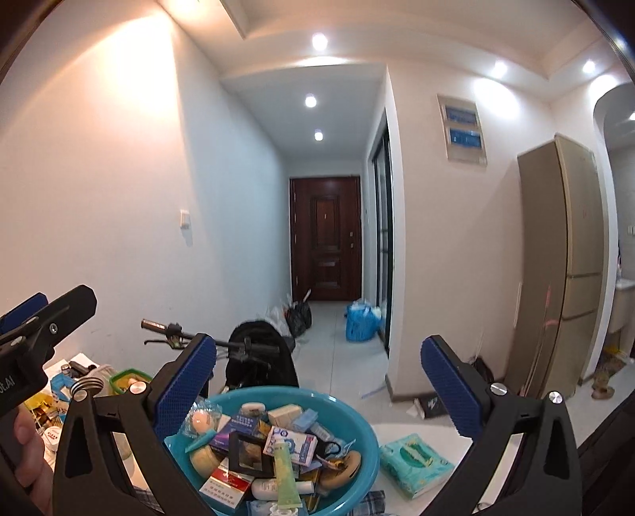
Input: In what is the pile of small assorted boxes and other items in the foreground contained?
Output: In a round teal basin
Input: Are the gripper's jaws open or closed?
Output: The gripper's jaws are open.
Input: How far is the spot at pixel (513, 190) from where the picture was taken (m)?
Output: 1.21 m.
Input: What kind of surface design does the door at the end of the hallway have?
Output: The door has a design of decorative panels.
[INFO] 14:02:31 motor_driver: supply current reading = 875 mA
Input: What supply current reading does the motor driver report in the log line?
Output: 875 mA
